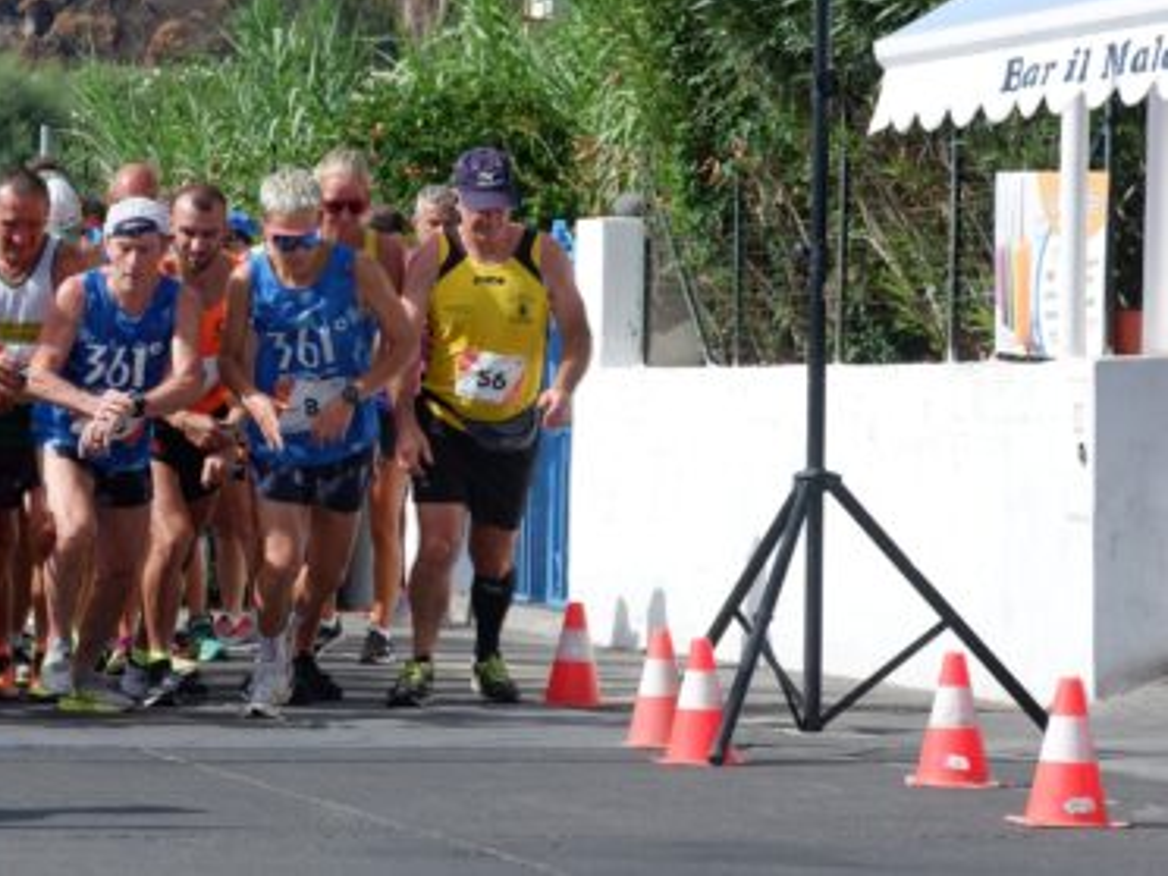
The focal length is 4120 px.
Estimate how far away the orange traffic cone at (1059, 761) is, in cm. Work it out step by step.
Edge pixels: (1065, 675), (1065, 828)
Physical span: about 39.0 cm
Span in pixels = 828 - 675 = 153 px
Depth = focal length * physical span / span in pixels = 4120 * 39.0 / 153 = 1050.2 cm
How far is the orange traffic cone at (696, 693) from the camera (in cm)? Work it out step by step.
Edge pixels: (704, 637), (675, 764)
Physical span: about 38.7 cm
Span in pixels = sqrt((704 - 675)^2 + (764 - 637)^2) = 130 px
Depth = focal length * physical span / span in pixels = 4120 * 38.7 / 130 = 1226.5 cm
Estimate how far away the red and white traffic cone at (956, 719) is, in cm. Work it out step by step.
Edge pixels: (950, 649), (950, 788)
Physical span: about 39.0 cm
Span in pixels = 788 - 649 = 139 px
Depth = focal length * physical span / span in pixels = 4120 * 39.0 / 139 = 1156.0 cm
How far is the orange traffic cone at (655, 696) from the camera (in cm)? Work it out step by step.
Edge pixels: (665, 627), (644, 749)
Physical span: about 38.8 cm
Span in pixels = sqrt((665 - 644)^2 + (749 - 627)^2) = 124 px
Depth = focal length * physical span / span in pixels = 4120 * 38.8 / 124 = 1289.2 cm
